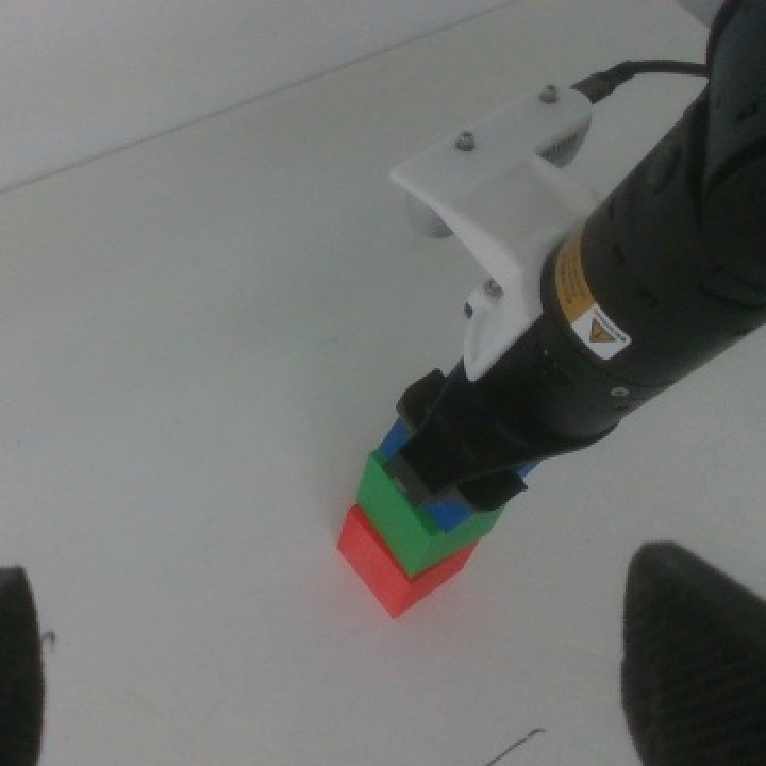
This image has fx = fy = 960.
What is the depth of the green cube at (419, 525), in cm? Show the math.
Actual size: about 5.5 cm
Edges: (359, 497), (465, 547)
Size in pixels = sqrt((465 - 359)^2 + (547 - 497)^2) = 117 px
Depth = focal length * actual size / size in pixels = 960 * 5.5 / 117 = 45.1 cm
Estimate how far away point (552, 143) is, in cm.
33.5
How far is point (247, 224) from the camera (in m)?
0.69
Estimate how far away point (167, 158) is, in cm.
71.9
